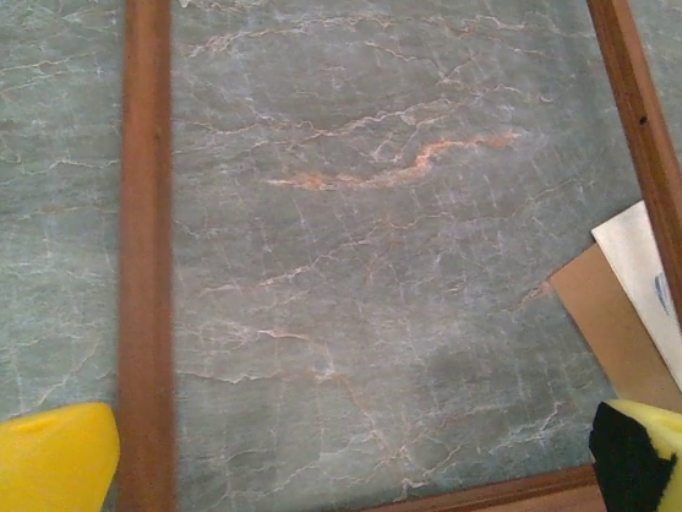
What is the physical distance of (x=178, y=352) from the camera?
0.708 feet

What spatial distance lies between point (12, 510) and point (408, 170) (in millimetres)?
249

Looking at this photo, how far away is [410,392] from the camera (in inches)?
9.83

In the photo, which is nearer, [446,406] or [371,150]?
[446,406]

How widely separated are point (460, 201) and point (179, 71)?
0.176 metres

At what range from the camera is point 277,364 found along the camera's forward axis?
23.0 cm

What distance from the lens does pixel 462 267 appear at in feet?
0.923

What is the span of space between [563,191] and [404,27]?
155 millimetres

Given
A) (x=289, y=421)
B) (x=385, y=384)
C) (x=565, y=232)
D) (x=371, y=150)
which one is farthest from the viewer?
(x=565, y=232)

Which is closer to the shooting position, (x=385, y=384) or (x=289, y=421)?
(x=289, y=421)

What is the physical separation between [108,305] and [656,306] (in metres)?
0.341

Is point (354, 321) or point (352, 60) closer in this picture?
point (354, 321)

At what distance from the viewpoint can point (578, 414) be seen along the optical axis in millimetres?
283

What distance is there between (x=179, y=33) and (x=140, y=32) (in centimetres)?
2.3

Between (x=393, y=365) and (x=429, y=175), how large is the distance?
0.116 m

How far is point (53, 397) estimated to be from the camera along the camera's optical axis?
195 mm

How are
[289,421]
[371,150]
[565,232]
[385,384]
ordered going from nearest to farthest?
[289,421], [385,384], [371,150], [565,232]

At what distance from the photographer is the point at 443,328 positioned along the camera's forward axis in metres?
0.266

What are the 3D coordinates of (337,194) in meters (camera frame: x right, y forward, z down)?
(-0.002, 0.265, -0.034)

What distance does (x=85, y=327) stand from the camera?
0.675 ft

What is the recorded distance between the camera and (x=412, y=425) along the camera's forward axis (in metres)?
0.245

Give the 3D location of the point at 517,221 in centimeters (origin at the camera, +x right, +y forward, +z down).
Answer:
(11.3, 30.6, -2.2)

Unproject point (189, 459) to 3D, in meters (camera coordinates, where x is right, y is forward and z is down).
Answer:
(-0.065, 0.206, 0.087)
